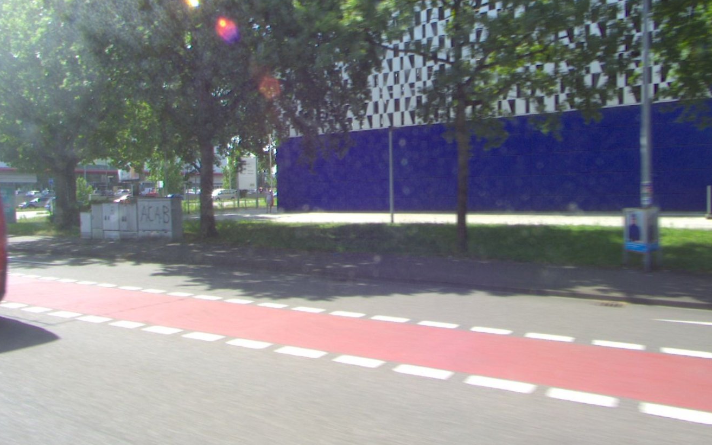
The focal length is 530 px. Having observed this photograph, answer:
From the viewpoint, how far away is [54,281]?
1093 cm

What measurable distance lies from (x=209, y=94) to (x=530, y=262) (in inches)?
501

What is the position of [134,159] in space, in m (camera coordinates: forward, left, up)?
(40.63, 16.86, 4.64)

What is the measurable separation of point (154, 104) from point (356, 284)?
15.3 meters

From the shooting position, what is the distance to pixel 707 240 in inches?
583

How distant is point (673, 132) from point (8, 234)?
986 inches

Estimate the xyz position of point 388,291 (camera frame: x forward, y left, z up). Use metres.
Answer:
(9.96, -0.60, -1.22)

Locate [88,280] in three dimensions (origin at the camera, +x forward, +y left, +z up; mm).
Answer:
(11247, 5612, -1158)

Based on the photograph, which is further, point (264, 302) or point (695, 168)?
point (695, 168)

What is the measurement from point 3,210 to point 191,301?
2.91 metres

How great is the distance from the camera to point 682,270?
36.0ft

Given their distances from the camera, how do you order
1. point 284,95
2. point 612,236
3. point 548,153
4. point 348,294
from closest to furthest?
point 348,294, point 612,236, point 284,95, point 548,153

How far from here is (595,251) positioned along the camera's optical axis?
13.8 m

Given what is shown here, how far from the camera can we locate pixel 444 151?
29.4 meters

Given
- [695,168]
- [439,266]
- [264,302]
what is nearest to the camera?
[264,302]

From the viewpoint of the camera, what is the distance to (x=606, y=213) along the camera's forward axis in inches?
988

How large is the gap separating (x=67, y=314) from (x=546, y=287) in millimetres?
7893

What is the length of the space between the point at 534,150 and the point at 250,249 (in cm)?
1629

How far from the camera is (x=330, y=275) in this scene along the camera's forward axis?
39.2 feet

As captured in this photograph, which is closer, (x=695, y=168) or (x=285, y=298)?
(x=285, y=298)

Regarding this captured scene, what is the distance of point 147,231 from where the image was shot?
20.5 metres

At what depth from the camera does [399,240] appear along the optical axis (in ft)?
57.9
